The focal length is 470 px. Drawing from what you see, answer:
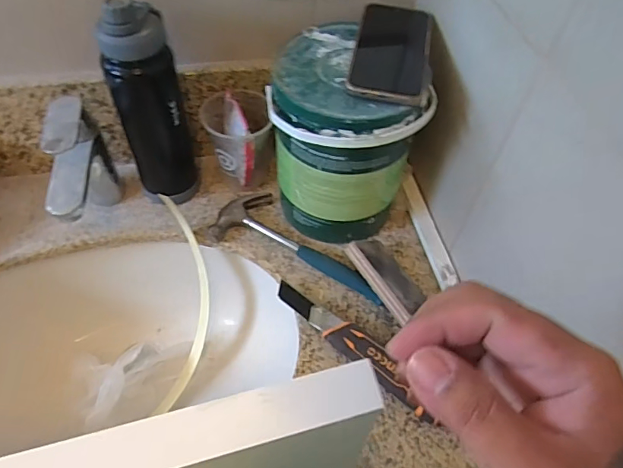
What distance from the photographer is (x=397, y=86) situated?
0.668m

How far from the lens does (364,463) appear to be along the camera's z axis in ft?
1.570

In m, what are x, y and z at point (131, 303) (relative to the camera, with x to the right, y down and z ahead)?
(-0.281, 0.109, 0.739)

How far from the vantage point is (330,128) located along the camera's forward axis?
18.80 inches

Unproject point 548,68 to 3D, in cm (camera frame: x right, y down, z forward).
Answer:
(19.4, -13.5, 38.6)

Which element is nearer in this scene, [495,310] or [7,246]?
[495,310]

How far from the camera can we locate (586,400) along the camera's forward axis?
0.561 feet

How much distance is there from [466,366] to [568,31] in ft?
1.013

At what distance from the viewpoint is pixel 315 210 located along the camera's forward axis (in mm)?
598

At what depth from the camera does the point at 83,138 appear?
56.0 centimetres

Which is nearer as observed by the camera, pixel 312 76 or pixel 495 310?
pixel 495 310

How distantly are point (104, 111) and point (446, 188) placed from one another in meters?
0.462

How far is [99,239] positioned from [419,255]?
43.0 centimetres

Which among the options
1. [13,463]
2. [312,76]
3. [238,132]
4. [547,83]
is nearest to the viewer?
[13,463]

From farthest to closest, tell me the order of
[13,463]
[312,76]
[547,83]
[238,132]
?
1. [238,132]
2. [312,76]
3. [547,83]
4. [13,463]

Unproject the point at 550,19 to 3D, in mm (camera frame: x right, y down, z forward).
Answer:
(190, -171, 375)

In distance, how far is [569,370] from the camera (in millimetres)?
175

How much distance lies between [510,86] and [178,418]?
0.404 m

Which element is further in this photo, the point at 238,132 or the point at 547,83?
the point at 238,132

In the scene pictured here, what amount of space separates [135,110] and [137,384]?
38.6cm

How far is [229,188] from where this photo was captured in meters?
0.691

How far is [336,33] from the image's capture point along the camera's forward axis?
1.834ft

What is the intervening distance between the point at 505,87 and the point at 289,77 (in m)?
0.217
